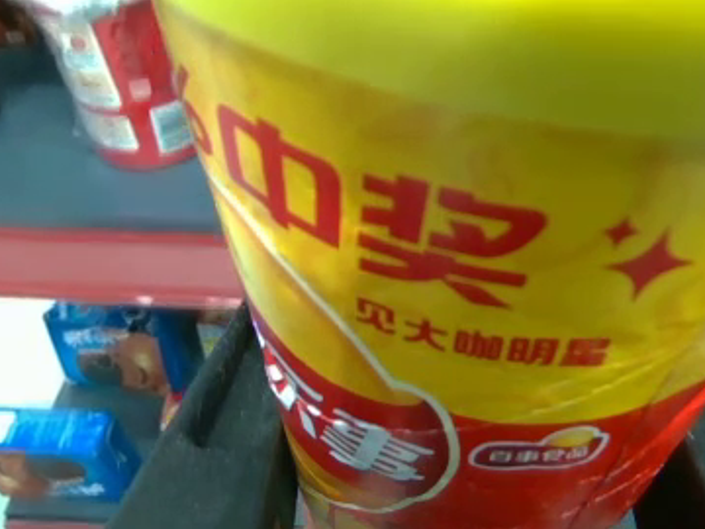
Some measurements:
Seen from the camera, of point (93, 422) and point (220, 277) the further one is point (93, 422).
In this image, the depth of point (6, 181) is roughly 37.6 centimeters.
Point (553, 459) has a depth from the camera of 6.3 centimeters.
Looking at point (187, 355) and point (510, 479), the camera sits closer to point (510, 479).
